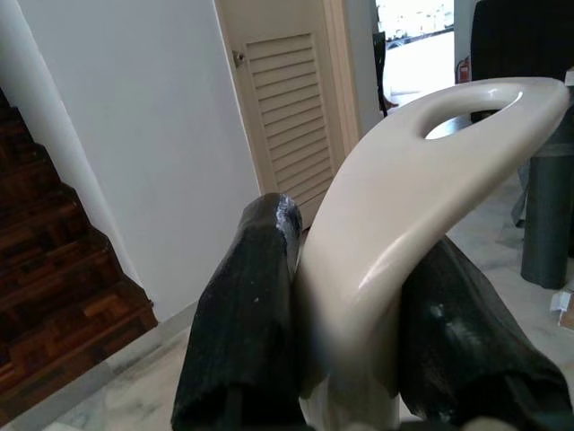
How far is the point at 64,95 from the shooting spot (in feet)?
3.15

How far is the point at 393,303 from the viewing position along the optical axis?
0.191ft

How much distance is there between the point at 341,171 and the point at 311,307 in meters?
0.03

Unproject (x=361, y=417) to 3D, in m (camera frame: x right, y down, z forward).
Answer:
(0.013, 0.037, 0.065)

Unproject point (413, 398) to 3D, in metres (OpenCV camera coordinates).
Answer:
(0.022, 0.033, 0.063)

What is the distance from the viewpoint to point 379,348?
61 millimetres

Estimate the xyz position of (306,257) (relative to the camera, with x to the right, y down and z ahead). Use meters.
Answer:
(0.003, 0.009, 0.067)

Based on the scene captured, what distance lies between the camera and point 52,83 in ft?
3.10

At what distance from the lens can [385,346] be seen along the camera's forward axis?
0.06m

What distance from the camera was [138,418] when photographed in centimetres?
100.9

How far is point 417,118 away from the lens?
2.78 inches

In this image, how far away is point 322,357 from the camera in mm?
61

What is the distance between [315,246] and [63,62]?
1.14 m

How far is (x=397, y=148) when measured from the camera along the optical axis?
65mm
